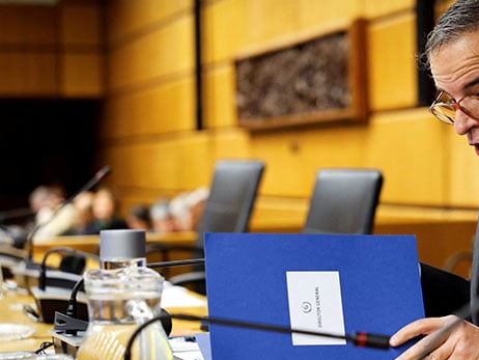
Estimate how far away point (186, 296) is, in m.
2.719
